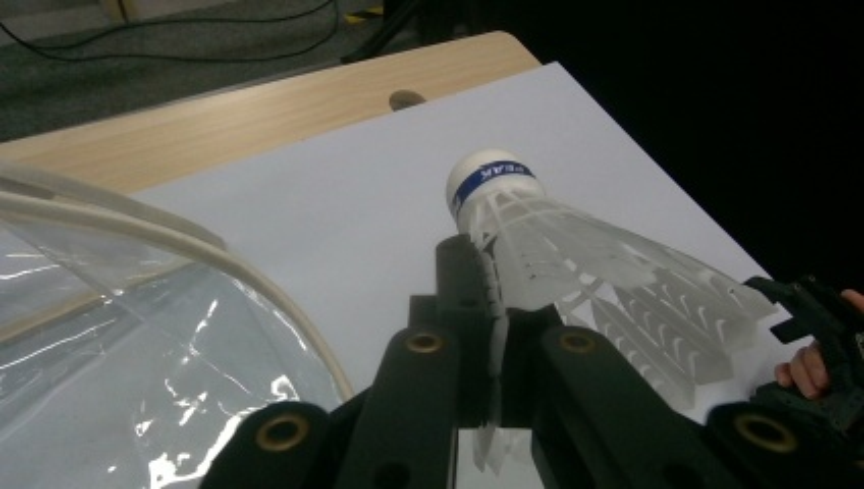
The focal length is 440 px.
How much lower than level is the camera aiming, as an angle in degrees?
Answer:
Approximately 57 deg
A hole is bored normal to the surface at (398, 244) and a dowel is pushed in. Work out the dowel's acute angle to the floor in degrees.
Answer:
Approximately 88 deg
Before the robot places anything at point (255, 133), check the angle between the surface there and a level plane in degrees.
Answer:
Approximately 0 deg
